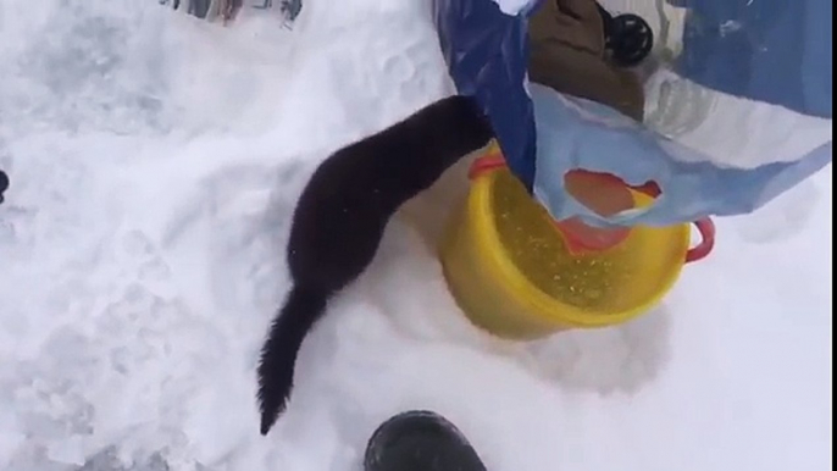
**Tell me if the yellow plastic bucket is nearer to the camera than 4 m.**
yes

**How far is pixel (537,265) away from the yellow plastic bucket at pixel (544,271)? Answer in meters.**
0.01

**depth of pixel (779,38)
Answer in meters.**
1.97

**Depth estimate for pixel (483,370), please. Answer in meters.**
2.09

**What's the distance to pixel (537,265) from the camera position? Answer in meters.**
2.06

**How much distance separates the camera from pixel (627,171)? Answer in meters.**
1.86

